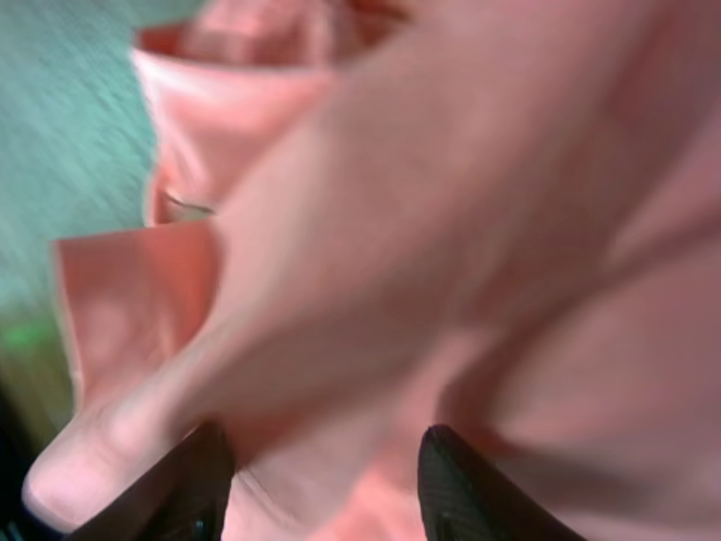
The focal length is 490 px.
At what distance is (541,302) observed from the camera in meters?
0.12

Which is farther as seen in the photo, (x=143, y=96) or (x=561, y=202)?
(x=143, y=96)

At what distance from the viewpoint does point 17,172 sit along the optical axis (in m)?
0.22

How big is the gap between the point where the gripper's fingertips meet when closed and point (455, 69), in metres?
0.09

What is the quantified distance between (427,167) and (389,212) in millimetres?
14

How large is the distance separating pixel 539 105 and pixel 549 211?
0.02m

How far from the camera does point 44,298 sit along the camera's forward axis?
223 mm

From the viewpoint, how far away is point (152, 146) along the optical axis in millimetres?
184

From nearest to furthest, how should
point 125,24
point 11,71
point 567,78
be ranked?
1. point 567,78
2. point 125,24
3. point 11,71

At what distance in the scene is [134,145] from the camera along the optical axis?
187 mm

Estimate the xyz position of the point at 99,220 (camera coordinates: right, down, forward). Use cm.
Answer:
(-11.2, -2.2, 20.1)

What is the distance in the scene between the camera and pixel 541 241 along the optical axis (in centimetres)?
11.9

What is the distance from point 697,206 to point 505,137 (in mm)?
45

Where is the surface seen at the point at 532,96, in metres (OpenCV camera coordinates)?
(0.038, -0.039, 0.111)

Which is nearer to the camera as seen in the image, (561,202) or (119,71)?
(561,202)

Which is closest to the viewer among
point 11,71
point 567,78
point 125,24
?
point 567,78

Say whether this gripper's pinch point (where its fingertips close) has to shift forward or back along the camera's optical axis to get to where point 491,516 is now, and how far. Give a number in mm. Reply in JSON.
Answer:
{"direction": "back", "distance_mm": 33}

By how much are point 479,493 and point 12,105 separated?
249mm

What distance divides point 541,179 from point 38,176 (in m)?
0.21

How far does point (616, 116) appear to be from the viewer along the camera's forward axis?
0.11 meters

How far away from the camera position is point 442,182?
0.12 metres

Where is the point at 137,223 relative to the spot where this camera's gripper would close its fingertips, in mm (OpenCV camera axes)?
(-84, -54, 99)

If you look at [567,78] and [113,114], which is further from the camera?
[113,114]

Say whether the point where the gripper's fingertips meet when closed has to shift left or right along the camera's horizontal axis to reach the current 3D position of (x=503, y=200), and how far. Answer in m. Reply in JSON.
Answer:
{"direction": "right", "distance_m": 0.041}

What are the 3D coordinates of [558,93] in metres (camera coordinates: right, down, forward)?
(0.043, -0.039, 0.110)

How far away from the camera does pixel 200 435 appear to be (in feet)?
0.27

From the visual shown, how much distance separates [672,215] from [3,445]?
0.32 meters
